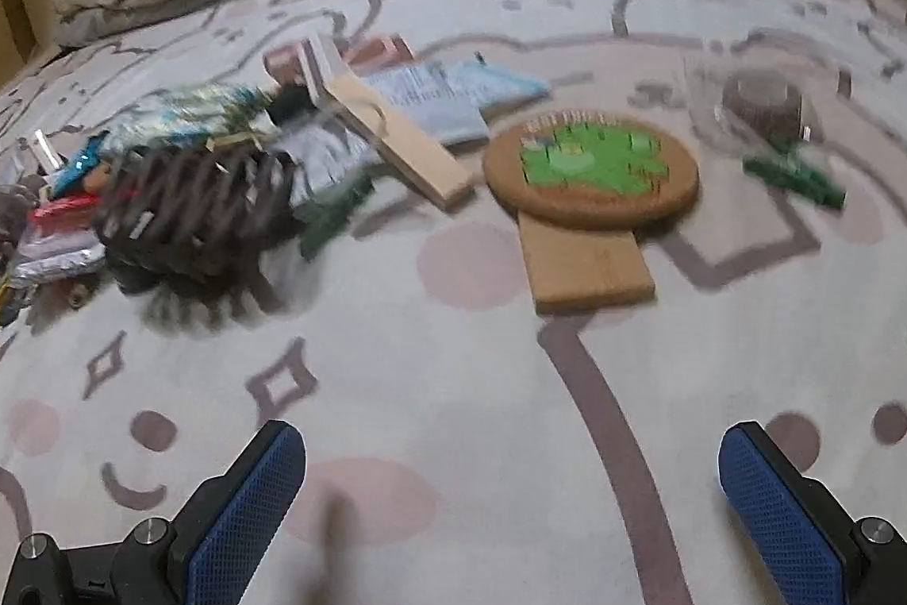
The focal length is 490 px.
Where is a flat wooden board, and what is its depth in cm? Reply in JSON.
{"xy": [590, 267], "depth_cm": 16.9}
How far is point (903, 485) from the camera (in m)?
0.105
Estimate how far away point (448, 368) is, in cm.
15.0
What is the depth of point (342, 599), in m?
0.101
